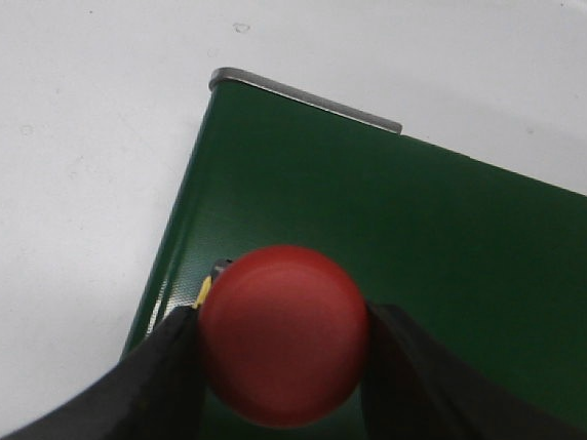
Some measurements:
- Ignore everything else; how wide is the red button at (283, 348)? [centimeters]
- 3.8 cm.
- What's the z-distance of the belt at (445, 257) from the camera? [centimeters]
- 20.1 cm.
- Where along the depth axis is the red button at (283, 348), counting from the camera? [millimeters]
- 109 mm.
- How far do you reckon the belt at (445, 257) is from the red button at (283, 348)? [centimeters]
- 11.4 cm.
